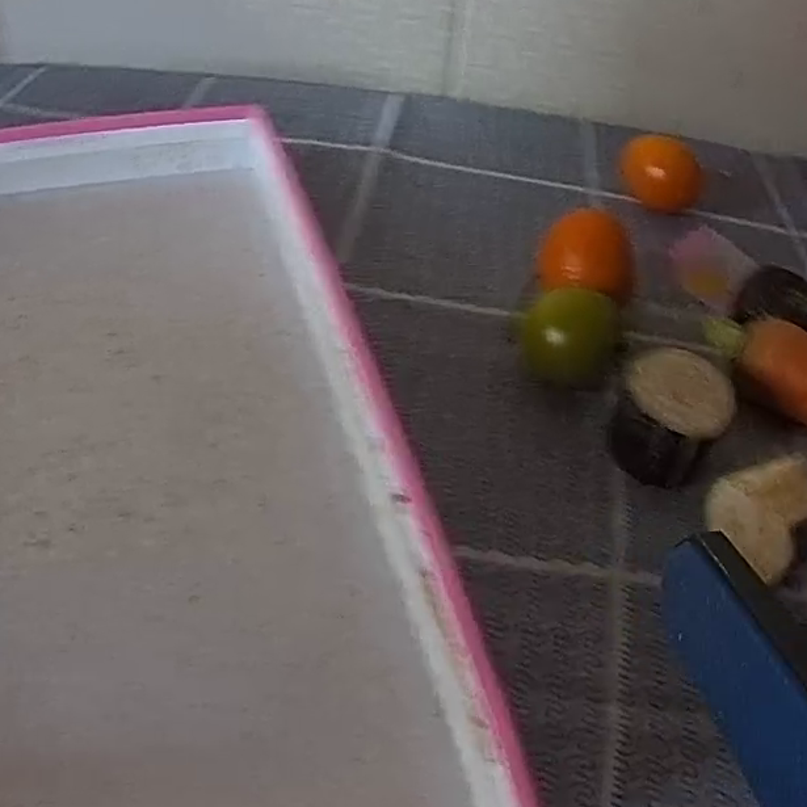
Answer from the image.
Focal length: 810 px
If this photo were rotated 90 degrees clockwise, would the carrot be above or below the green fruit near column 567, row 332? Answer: Below
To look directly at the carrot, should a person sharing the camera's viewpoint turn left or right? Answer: Right
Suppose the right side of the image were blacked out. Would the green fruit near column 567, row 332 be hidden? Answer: Yes
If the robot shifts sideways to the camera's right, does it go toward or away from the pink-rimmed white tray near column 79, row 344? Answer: Away from
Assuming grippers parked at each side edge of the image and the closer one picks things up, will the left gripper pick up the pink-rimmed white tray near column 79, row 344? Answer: Yes
